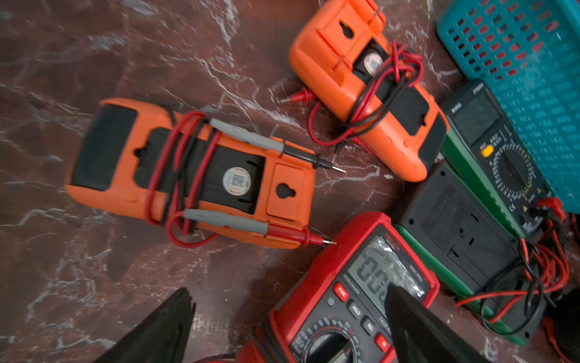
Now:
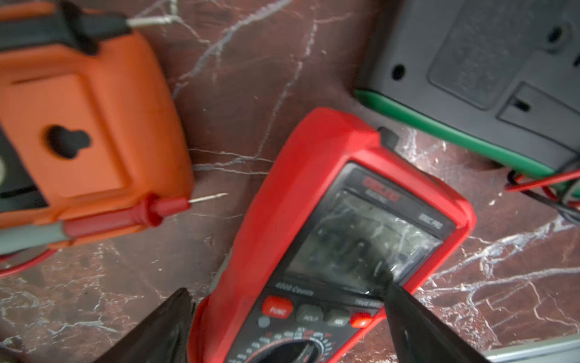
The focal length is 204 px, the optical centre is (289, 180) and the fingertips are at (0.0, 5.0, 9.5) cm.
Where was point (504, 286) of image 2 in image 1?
out of view
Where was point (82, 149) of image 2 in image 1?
[289, 196]
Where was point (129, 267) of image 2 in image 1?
[204, 288]
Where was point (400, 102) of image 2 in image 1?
[411, 234]
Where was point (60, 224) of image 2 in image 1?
[267, 224]
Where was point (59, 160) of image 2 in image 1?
[277, 197]
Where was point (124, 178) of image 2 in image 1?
[297, 216]
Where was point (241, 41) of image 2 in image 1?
[343, 184]
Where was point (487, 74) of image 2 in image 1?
[442, 235]
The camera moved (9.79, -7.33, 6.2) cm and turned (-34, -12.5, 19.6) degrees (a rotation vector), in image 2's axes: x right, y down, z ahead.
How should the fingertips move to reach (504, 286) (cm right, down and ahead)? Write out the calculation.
Same point in image 1: out of view, so can't triangulate
Depth: about 16.8 cm
Right of the camera: about 17.8 cm
Down from the camera: about 8.2 cm
From the fingertips = (right, down, depth) - fingertips = (17.8, 8.2, 16.8) - (0.0, 5.0, 9.5) = (17.8, 3.2, 7.3) cm
Between the fingers? no
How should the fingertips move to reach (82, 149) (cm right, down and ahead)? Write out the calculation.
Same point in image 1: (289, 196)
Lens distortion: small
With the camera's turn undone = (289, 196) rotated by (34, 12.5, -19.6) degrees = (321, 55)
Disparity in x = 321 - 82 = 239 px
Pixels from centre = 321 - 289 = 32 px
Depth = (focal length * move right - pixels from centre * move ahead) / disparity = (204 * 9.79 - 32 * 6.2) / 239 = (1997.16 - 198.4) / 239 = 1798.76 / 239 = 7.5 cm
Right of the camera = (x - centre x) * depth / focal length = (82 - 289) * 7.5 / 204 = -7.6 cm
Down from the camera = (y - centre y) * depth / focal length = (149 - 180) * 7.5 / 204 = -1.1 cm
From the fingertips = (right, down, depth) - fingertips = (-7.6, -1.1, 7.5) - (0.0, 5.0, 9.5) = (-7.6, -6.1, -2.0) cm
Between the fingers? no
